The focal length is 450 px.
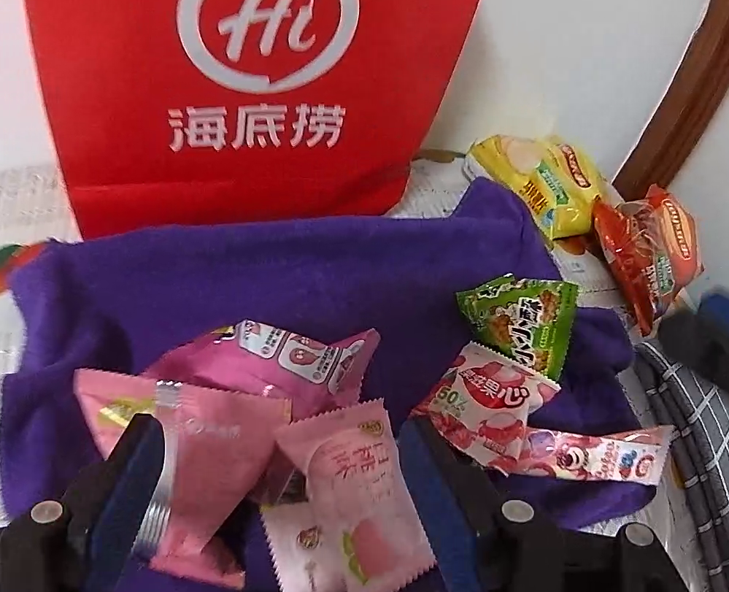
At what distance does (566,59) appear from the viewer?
39.9 centimetres

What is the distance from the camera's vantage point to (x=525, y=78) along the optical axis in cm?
40.6

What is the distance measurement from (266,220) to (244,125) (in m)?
0.075

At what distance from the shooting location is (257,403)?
0.541 ft

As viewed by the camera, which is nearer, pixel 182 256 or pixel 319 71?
pixel 319 71

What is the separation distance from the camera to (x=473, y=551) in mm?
71

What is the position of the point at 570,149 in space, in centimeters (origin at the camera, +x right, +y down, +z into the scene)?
(21.7, -14.8, 41.1)

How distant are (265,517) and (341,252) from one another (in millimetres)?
171

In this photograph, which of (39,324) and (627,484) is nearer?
(39,324)

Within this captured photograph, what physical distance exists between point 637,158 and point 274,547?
0.682 metres

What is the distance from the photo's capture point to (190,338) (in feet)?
0.760

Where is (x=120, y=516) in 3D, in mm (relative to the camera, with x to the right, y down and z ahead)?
(-47, 45, 73)

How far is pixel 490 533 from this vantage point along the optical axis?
0.241 ft

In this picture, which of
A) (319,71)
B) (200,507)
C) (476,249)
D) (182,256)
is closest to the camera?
(200,507)

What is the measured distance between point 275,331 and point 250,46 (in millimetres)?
133

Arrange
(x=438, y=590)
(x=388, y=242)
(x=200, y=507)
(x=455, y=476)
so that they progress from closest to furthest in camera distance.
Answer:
(x=455, y=476)
(x=200, y=507)
(x=438, y=590)
(x=388, y=242)

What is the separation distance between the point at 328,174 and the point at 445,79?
93 mm

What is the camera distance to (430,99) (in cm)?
24.9

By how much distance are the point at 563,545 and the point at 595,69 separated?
1.717 ft

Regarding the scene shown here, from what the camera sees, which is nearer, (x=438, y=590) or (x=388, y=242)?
(x=438, y=590)

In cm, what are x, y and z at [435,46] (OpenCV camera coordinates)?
(4.4, -13.5, 21.7)

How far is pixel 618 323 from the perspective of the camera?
28.4cm

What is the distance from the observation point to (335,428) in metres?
0.170
